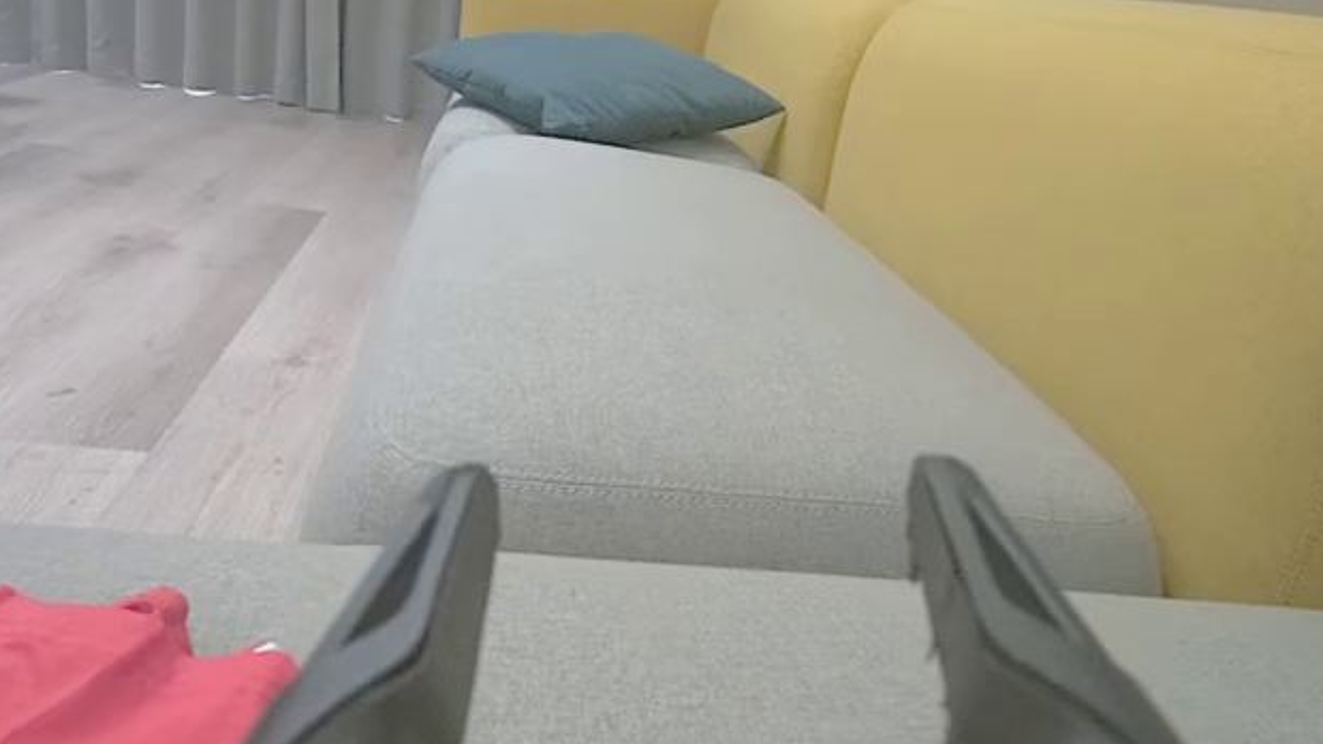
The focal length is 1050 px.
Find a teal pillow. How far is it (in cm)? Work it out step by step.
Pixel: (603, 86)
Edges: (445, 84), (765, 92)
Size in pixels = sqrt((765 - 445)^2 + (92 - 84)^2) = 320 px
Actual size ≈ 55.4 cm
Distance = focal length * actual size / size in pixels = 1050 * 55.4 / 320 = 181.8 cm
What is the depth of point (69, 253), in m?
1.791
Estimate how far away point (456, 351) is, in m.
0.716
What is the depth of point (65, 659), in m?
0.307
